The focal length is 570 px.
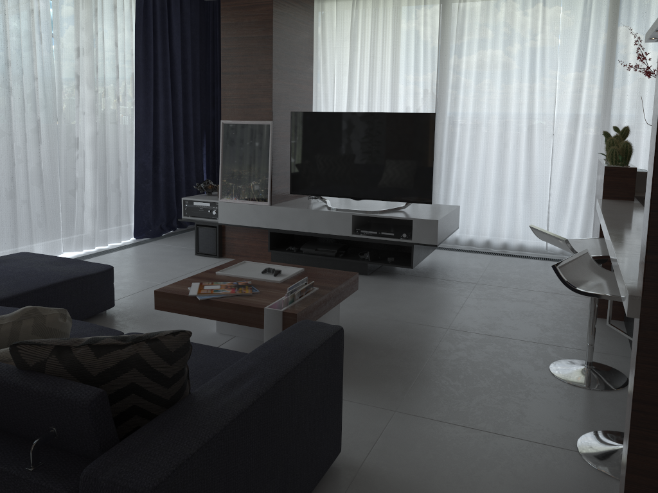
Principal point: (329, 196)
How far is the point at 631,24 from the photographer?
491cm

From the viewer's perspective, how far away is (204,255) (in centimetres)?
504

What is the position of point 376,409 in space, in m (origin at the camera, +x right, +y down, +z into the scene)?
(0.20, 0.90, 2.39)

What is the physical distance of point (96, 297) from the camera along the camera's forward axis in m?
3.37

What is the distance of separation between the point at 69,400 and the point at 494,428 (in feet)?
5.49

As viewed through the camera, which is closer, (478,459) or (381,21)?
(478,459)

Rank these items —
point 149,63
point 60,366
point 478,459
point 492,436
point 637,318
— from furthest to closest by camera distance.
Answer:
point 149,63 > point 492,436 > point 478,459 > point 637,318 > point 60,366

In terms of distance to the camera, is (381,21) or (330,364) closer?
(330,364)

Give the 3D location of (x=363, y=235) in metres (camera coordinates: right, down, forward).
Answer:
(0.27, 0.31, 4.44)

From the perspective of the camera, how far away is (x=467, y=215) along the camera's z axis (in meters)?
5.58

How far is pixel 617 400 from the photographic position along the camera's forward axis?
2508mm

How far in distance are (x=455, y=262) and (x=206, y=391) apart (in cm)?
385

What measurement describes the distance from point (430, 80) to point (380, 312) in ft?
9.38

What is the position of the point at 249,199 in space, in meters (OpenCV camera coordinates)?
(-0.67, 0.03, 4.81)

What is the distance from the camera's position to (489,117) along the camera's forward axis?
5415 millimetres

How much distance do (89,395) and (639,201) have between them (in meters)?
3.24

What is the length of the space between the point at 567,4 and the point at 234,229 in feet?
11.7

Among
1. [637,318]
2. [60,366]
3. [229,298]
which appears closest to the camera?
[60,366]

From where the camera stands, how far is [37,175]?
15.1 feet

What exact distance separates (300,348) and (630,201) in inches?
101

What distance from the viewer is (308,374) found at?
1697 mm

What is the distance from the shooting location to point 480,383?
2.65 metres

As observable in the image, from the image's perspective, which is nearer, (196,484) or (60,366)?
(196,484)
